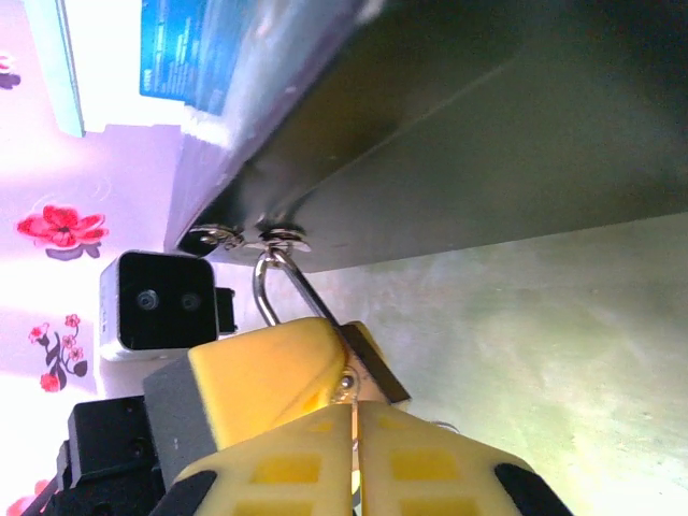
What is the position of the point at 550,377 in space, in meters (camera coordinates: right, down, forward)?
(0.065, 0.038, 0.132)

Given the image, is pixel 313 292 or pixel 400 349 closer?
pixel 313 292

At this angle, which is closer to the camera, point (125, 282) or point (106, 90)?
point (125, 282)

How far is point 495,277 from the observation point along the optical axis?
154mm

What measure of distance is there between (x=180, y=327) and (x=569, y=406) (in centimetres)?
14.6

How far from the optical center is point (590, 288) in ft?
0.397

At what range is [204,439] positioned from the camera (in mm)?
101

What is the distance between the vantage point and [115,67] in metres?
0.332

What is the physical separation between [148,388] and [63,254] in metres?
0.646

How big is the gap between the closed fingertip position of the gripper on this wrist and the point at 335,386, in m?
0.011

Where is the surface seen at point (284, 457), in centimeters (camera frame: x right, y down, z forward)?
(-1.1, 3.4, 7.0)

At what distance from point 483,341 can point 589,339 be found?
0.043 meters

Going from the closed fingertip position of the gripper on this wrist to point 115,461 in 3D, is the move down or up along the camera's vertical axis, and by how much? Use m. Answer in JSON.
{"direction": "down", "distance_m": 0.026}

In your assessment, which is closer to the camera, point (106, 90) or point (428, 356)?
point (428, 356)

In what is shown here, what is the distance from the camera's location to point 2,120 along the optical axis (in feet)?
2.078

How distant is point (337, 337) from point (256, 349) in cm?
2.1

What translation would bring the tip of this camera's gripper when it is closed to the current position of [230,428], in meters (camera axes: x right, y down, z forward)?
(-0.029, 0.003, 0.004)

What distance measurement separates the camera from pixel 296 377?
3.96 inches

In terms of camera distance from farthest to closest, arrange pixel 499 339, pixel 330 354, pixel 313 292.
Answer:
pixel 499 339 > pixel 313 292 > pixel 330 354

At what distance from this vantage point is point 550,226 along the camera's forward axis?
0.381 feet

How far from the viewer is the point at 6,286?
61.1 cm

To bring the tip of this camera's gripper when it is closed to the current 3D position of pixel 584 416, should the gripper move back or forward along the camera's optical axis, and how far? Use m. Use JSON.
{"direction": "forward", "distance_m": 0.029}

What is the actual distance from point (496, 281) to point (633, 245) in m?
0.049

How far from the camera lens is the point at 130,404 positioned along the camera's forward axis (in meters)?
0.140

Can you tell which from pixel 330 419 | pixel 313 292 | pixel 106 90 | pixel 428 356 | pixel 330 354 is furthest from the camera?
pixel 106 90

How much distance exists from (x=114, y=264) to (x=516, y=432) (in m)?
0.162

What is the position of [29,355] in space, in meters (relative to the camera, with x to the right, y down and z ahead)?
(-0.470, 0.143, 0.613)
